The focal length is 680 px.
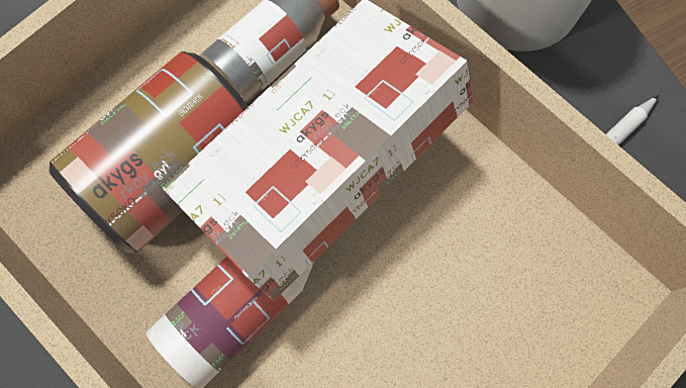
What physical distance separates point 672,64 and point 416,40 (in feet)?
3.975

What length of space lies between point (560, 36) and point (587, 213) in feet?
0.421

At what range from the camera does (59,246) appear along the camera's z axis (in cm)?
43.6

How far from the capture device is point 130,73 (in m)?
0.473

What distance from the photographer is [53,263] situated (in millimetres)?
433

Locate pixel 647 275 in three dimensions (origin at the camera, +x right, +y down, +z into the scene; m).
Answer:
(0.195, 0.052, 0.445)

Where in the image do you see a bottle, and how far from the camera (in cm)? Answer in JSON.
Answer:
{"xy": [272, 35], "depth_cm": 43.8}

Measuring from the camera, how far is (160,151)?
38.3cm

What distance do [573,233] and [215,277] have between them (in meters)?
0.232

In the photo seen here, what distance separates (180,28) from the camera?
0.484 meters

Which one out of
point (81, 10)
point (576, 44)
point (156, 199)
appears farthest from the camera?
point (576, 44)

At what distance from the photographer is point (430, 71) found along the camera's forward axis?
37.2 centimetres

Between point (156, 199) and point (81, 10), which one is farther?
point (81, 10)

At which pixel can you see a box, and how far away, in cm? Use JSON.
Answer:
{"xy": [322, 144], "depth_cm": 36.8}

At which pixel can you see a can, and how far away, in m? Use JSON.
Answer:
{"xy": [147, 149], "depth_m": 0.381}

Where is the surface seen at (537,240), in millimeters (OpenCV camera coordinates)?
(127, 31, 449)

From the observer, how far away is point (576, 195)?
445 mm

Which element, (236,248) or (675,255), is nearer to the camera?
(236,248)

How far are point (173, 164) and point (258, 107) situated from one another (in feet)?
0.191

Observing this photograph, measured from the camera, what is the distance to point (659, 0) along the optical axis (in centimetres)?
144.8
